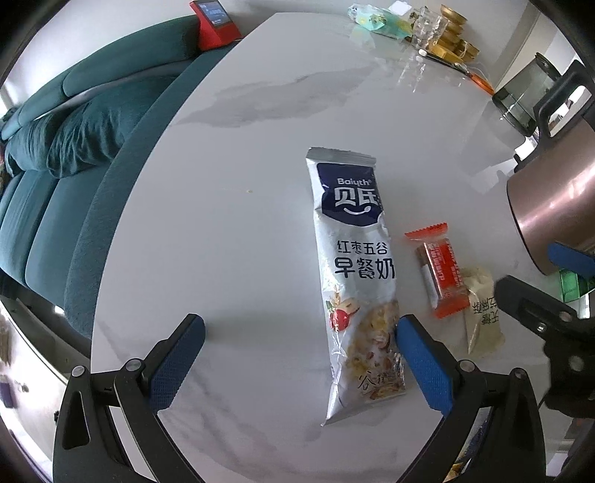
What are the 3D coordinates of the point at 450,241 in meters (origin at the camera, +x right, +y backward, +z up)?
(0.117, -0.147, 0.007)

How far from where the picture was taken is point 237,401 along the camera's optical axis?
0.323 feet

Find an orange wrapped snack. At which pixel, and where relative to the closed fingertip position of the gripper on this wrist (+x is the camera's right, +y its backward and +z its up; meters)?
[441, 273], offset (0.087, 0.011, 0.021)

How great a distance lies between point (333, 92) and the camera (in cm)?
19.5

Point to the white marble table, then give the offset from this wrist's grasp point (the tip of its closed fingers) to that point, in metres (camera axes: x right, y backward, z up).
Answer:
(242, 156), offset (-0.040, -0.021, 0.102)

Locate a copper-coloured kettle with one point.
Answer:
[550, 208]

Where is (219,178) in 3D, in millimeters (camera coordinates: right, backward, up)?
(-54, -143, 49)

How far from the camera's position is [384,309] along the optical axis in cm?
10.6

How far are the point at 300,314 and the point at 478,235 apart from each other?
167mm

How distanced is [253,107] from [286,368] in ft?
0.667

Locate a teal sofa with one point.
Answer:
(63, 160)

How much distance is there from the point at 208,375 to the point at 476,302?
0.554 feet

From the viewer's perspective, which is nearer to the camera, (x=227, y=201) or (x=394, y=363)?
(x=394, y=363)

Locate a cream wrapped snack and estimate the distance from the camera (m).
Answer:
(482, 312), 0.111 m

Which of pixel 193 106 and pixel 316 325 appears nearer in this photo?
pixel 316 325

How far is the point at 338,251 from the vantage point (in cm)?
11.4

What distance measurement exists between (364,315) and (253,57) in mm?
321

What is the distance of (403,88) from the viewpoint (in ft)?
0.744

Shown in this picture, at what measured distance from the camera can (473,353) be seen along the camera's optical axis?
0.109 metres

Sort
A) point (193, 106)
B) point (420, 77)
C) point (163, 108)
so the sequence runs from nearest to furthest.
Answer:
point (193, 106)
point (420, 77)
point (163, 108)

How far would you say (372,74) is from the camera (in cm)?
22.9

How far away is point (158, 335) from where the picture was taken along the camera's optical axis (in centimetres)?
10.5
